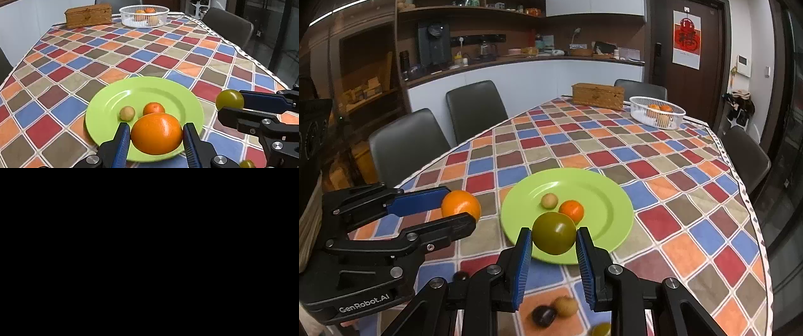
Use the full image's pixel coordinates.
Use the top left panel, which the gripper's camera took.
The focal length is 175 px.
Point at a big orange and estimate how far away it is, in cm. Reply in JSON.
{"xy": [157, 133], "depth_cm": 11.1}
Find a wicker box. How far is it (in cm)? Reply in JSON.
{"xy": [88, 15], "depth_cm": 82.1}
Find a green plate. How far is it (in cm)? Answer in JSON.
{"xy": [113, 100], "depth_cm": 35.5}
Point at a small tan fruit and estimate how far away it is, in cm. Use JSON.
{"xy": [127, 113], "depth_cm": 30.5}
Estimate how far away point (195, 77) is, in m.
0.46
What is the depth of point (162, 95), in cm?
38.2
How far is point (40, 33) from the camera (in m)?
1.62
